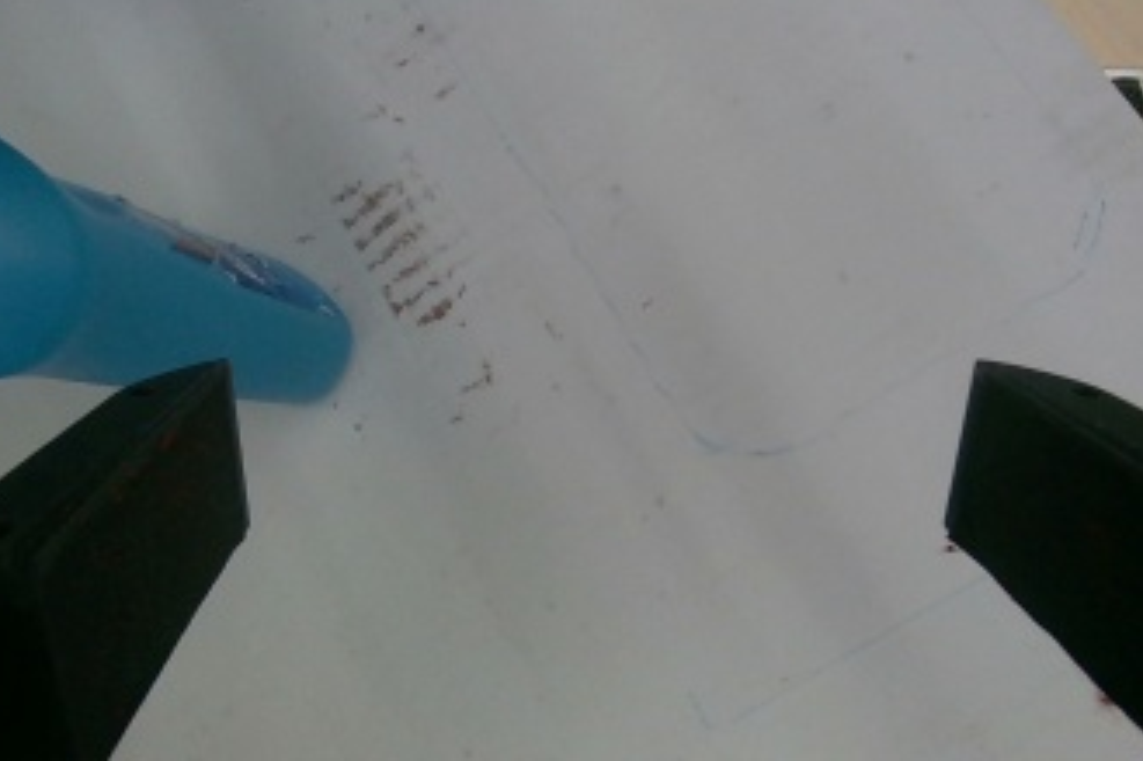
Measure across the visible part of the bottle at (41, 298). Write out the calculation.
Actual size ≈ 4.3 cm
Edges: (7, 374), (88, 194)
Size in pixels = √((88 − 7)² + (374 − 194)²) = 197 px
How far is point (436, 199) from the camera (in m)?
0.32
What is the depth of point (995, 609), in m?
0.27
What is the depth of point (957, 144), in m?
0.29
